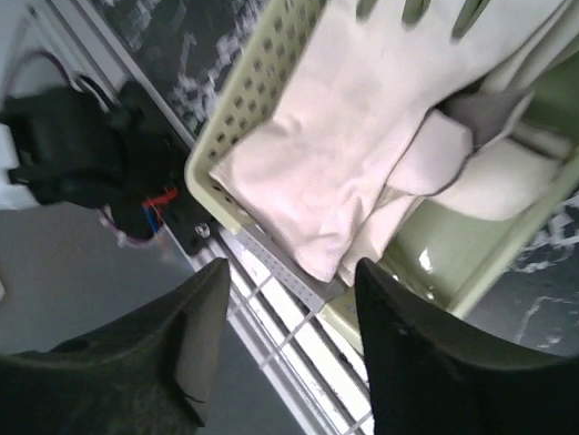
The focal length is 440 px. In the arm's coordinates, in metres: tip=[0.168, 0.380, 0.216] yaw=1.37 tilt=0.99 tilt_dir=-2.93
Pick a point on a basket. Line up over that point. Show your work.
Basket: pixel (448, 255)
Spot straight below the gripper: (432, 239)
Gap right in the picture ≈ 0.011 m
Gap up in the picture ≈ -0.010 m
Picture right, in the arm's axes = (cos(yaw), sin(yaw)) = (cos(1.37), sin(1.37)) = (0.199, 0.980)
Picture up, in the arm's axes = (-sin(yaw), cos(yaw)) = (-0.980, 0.199)
Move = gap right × picture right + gap up × picture up = 0.011 × (0.199, 0.980) + (-0.010) × (-0.980, 0.199) = (0.012, 0.009) m
Target = tip + move = (0.168, 0.380) + (0.012, 0.009) = (0.180, 0.389) m
Distance to move = √(0.012² + 0.009²) = 0.015 m
Lined up to begin with (within 0.02 m)? 0.015 < 0.02, so yes
